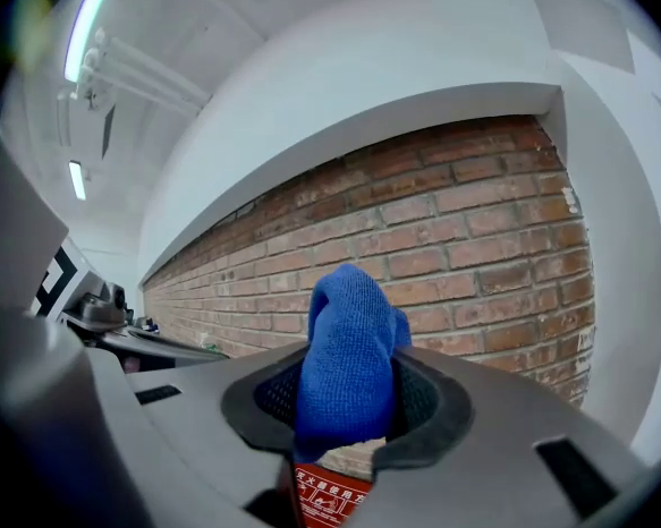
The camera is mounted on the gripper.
Operator: hey which is further back, point column 378, row 265 or point column 278, row 381
Robot: I'd go with point column 378, row 265.
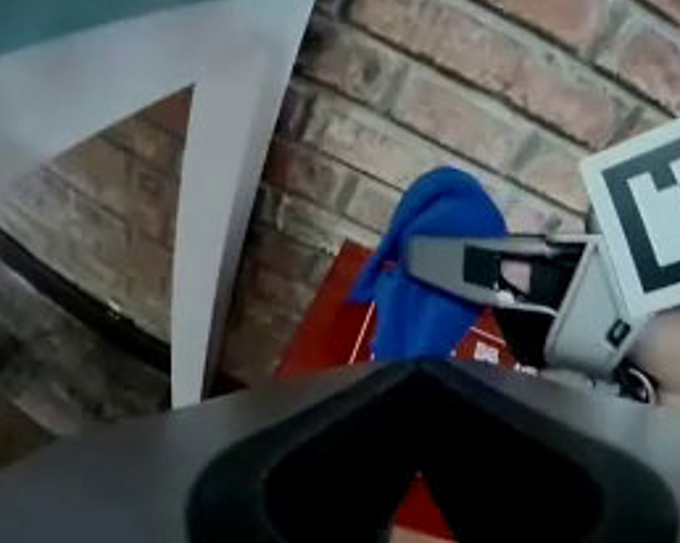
Operator: hey which is further back, point column 525, row 259 or point column 156, row 401
Robot: I'd go with point column 156, row 401.
